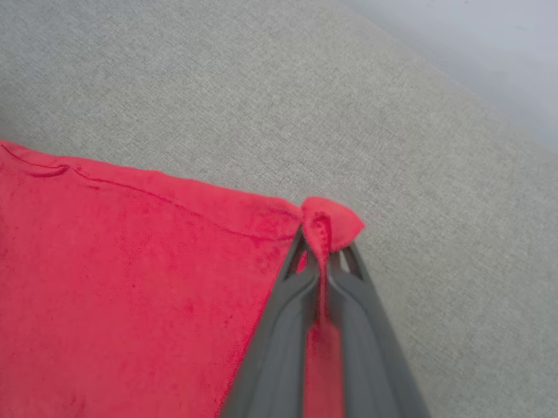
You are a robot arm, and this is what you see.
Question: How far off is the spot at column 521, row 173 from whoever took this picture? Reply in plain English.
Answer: Around 26.3 centimetres.

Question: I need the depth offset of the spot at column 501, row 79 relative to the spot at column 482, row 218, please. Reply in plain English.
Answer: About 16.2 centimetres further away.

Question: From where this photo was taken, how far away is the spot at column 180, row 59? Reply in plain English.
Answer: The depth is 27.9 centimetres.

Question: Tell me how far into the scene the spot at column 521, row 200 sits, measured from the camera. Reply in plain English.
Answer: About 25.3 centimetres from the camera.

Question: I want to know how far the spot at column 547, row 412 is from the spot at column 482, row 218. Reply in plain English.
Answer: Roughly 14.3 centimetres in a straight line.

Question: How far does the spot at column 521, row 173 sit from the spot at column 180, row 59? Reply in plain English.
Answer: roughly 30.4 centimetres

